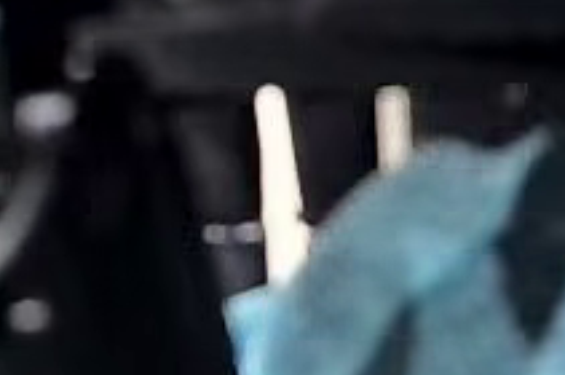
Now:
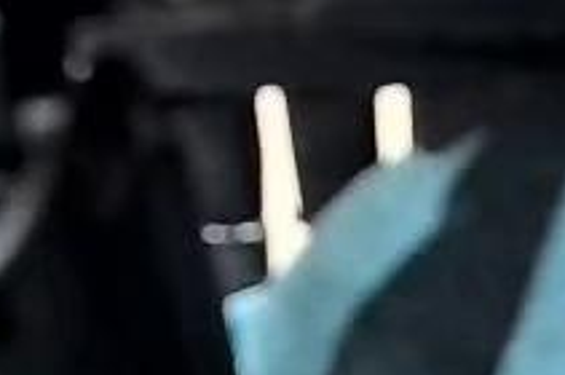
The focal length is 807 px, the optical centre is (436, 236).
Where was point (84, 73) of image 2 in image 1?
on the gripper
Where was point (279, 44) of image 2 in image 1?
on the gripper
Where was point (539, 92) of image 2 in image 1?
on the gripper
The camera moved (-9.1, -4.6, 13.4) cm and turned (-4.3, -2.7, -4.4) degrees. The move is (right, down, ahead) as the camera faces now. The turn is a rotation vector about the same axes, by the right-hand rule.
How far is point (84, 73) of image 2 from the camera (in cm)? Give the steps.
Match in image 1: it moves with the camera, so can't triangulate
Estimated depth ≈ 7.1 cm
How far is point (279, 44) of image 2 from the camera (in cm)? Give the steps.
Match in image 1: it moves with the camera, so can't triangulate
Estimated depth ≈ 7.3 cm
